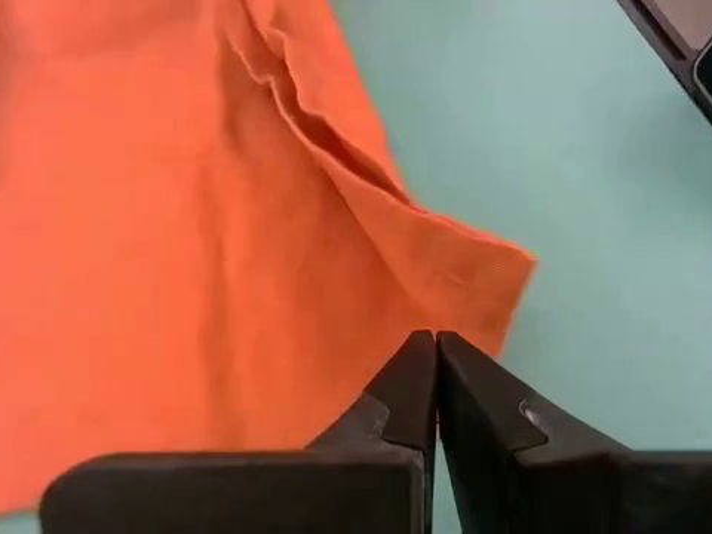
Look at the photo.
Query: Estimate the camera's range to the point at 433,98. Measure in cm.
Result: 23.0 centimetres
Query: I want to know how far the point at 513,128 is from the camera. Measure in cm.
Result: 21.6 centimetres
Query: Guess how far the point at 558,58 is from the lens. Measure in cm.
Result: 24.2 centimetres
Query: From where this photo was taken, how far away is the point at 574,331? Measure in cm.
Result: 16.1 centimetres
Query: Estimate how far from the lens the point at 536,187 is. Measure in cm.
Result: 19.7 centimetres
Query: Which one is farther, camera-wise: the point at 571,275 or the point at 506,155?
Result: the point at 506,155
